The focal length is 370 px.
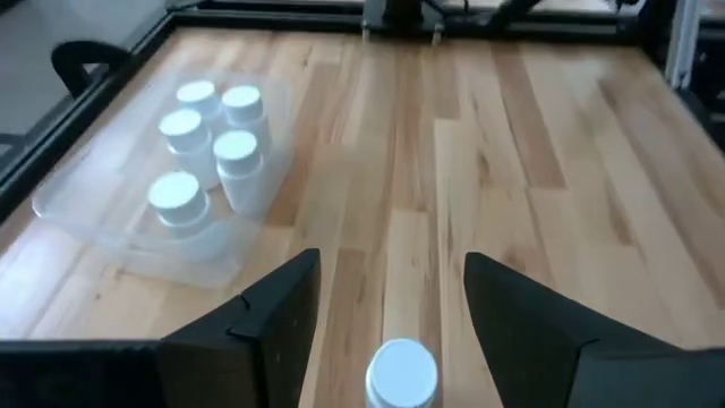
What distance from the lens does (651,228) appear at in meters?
0.345

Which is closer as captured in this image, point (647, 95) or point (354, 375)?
point (354, 375)

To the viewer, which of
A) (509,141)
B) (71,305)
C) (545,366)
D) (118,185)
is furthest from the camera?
(509,141)

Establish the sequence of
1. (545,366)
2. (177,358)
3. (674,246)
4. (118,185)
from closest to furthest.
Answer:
(177,358)
(545,366)
(674,246)
(118,185)

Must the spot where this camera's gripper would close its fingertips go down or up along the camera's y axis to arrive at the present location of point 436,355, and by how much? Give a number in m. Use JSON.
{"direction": "down", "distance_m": 0.092}

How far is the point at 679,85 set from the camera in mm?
495

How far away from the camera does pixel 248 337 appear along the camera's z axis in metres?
0.059

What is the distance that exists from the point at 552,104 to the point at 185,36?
1.836 feet

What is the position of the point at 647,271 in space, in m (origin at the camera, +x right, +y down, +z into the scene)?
(0.247, 0.056, 0.317)

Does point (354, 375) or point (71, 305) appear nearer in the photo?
point (354, 375)

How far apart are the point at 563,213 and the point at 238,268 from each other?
311mm

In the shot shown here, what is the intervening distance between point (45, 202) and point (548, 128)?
21.85 inches

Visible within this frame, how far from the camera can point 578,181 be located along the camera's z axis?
383 millimetres

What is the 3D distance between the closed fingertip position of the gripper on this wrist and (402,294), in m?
0.205

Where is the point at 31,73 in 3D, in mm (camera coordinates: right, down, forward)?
(-2011, -808, 2190)

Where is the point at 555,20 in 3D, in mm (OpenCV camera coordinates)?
(307, -299, 584)

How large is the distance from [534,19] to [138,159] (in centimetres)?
60.3

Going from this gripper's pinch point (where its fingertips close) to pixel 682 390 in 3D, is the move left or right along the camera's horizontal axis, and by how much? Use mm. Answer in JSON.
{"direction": "right", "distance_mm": 26}

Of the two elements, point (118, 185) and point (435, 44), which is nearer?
point (118, 185)

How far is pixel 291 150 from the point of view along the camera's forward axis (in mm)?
415

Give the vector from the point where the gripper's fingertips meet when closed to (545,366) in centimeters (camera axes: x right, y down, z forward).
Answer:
(2.3, 1.0, -4.3)

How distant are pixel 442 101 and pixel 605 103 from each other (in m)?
0.212

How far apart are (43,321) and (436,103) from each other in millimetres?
451

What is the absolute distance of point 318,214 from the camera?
1.173 feet

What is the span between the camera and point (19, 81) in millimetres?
2138

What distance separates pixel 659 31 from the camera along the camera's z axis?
0.528m

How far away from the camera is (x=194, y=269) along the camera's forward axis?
0.320 metres
